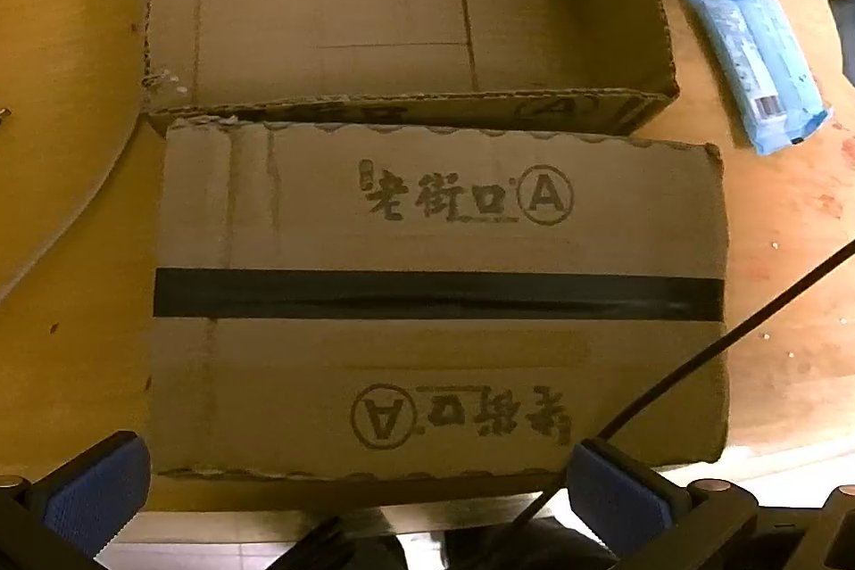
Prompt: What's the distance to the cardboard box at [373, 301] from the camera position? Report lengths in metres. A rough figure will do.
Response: 0.23 metres

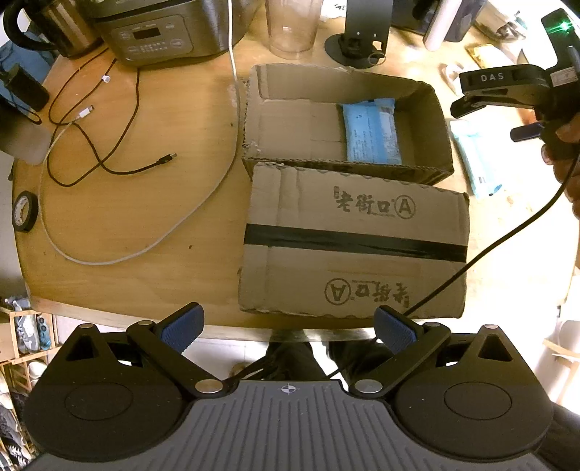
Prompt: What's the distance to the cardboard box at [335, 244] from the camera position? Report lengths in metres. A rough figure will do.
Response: 0.23 metres

